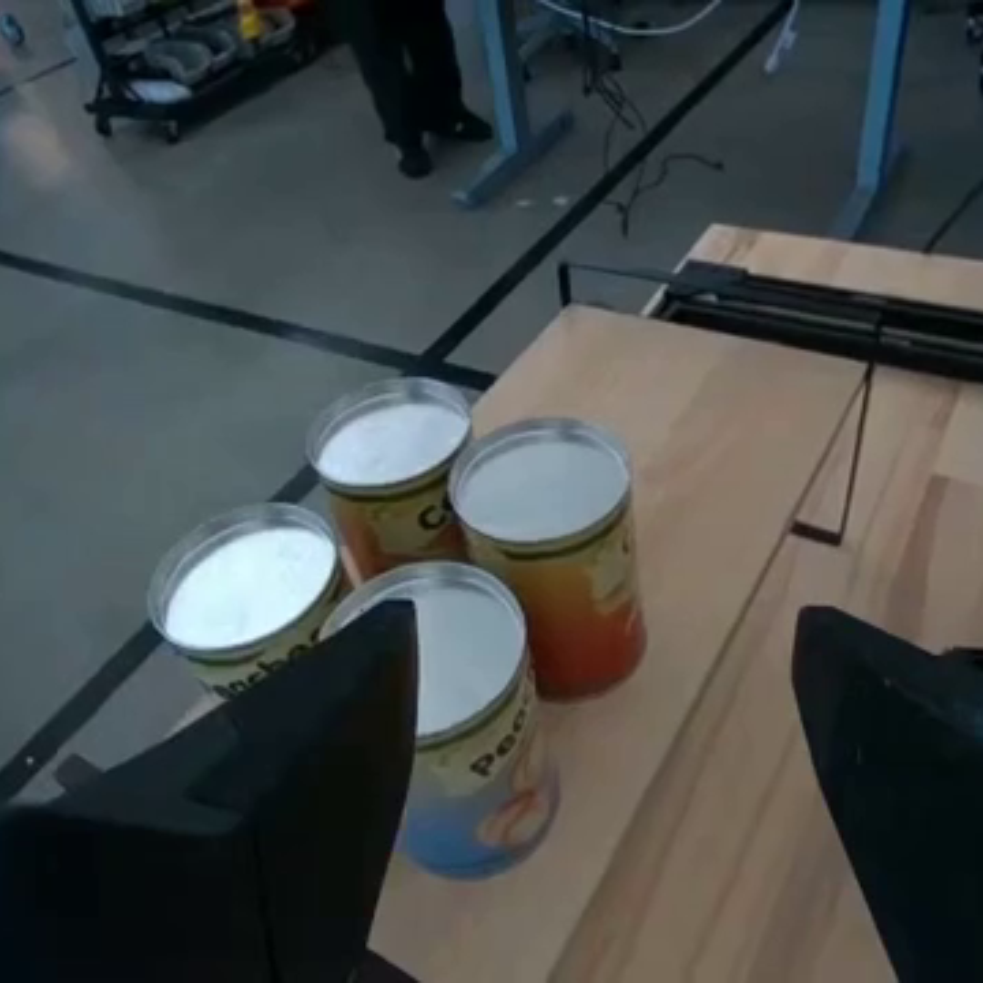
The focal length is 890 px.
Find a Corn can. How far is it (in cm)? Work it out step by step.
Location: (249, 574)
Edges: (170, 643), (332, 536)
Size in pixels = sqrt((332 - 170)^2 + (643 - 536)^2) = 194 px
Real size ≈ 6.4 cm
Distance from the camera = focal length * real size / size in pixels = 890 * 6.4 / 194 = 29.4 cm
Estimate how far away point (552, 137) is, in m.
3.16
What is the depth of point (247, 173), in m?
3.30
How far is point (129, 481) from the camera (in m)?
2.09
